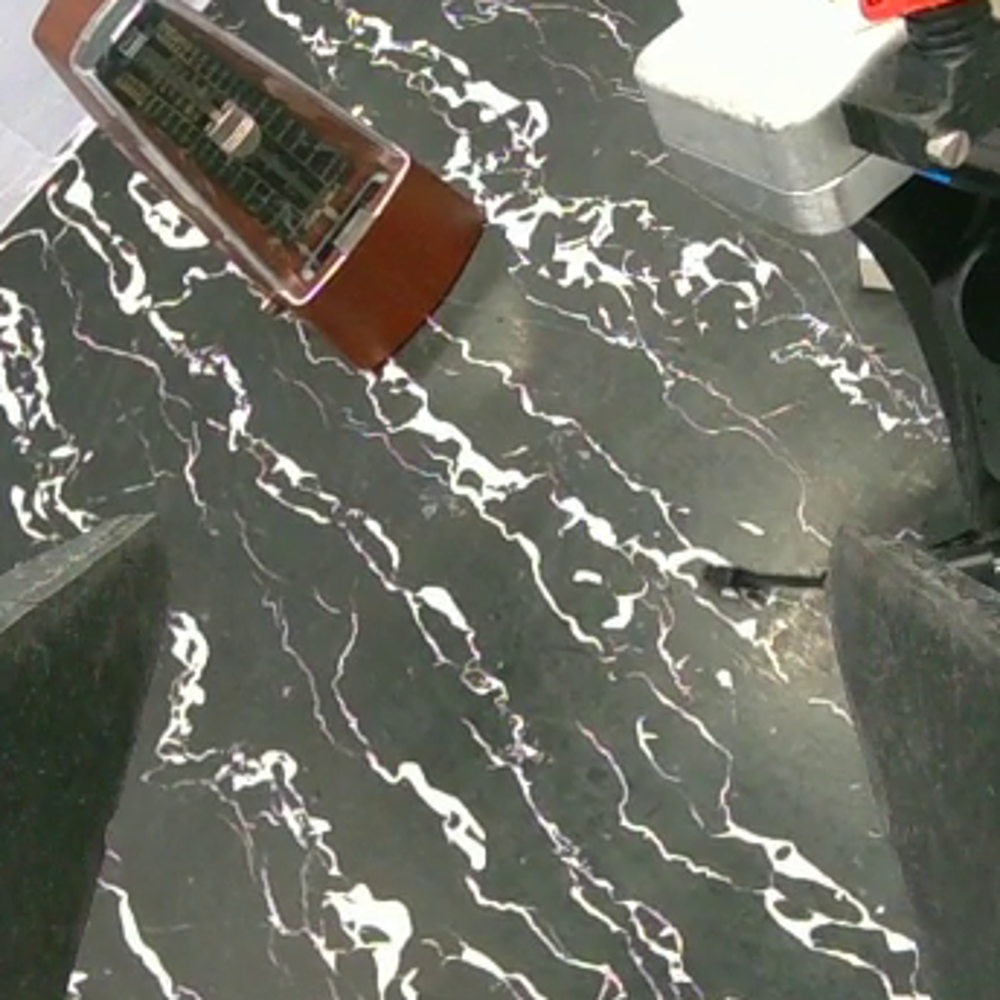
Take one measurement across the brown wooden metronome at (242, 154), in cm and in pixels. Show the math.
Real size ≈ 6.5 cm
Opposite edges: (195, 221), (297, 79)
Size in pixels = √((297 − 195)² + (221 − 79)²) = 175 px
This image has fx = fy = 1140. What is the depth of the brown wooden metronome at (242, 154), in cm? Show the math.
Depth = focal length × real size / size in pixels = 1140 × 6.5 / 175 = 42.3 cm
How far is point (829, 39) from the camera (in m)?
0.158
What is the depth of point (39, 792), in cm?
11.0
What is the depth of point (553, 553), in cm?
47.7
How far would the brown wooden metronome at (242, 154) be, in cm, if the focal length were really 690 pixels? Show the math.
Depth = focal length × real size / size in pixels = 690 × 6.5 / 175 = 25.6 cm
